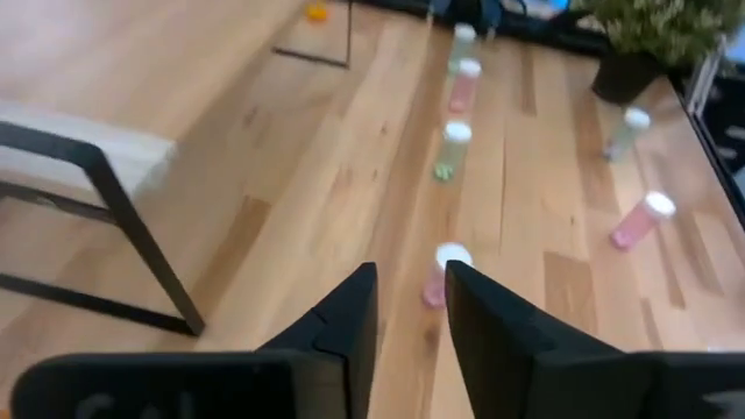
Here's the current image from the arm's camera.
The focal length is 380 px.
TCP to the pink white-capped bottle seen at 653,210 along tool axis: 0.227 metres
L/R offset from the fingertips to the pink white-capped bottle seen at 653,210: right by 0.243 metres
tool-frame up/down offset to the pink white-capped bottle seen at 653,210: down by 0.059 metres
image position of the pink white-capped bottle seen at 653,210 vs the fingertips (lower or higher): higher
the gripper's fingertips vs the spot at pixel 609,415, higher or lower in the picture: higher
